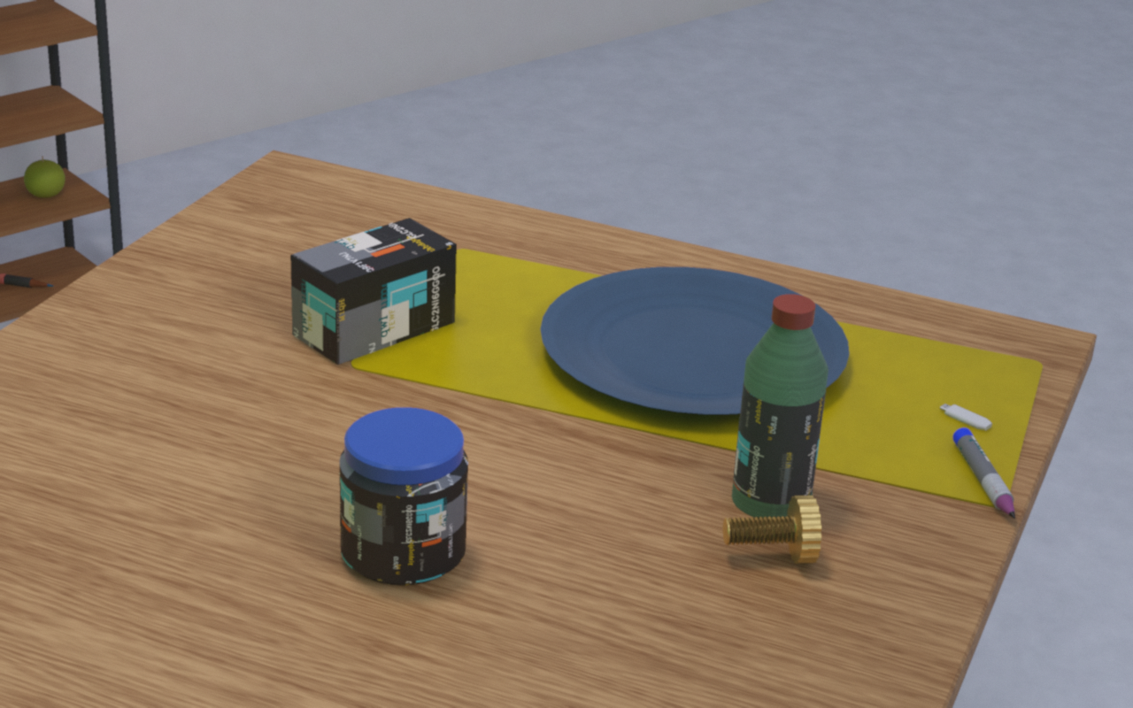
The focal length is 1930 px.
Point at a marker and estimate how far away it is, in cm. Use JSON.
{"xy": [984, 471], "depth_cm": 146.6}
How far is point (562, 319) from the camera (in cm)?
164.6
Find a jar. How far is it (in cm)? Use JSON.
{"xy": [403, 496], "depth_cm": 128.6}
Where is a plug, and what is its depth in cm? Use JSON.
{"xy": [967, 417], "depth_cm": 155.3}
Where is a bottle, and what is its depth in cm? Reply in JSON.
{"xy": [781, 412], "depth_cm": 137.6}
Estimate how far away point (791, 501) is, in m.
1.376
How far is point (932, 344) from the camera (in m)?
1.670
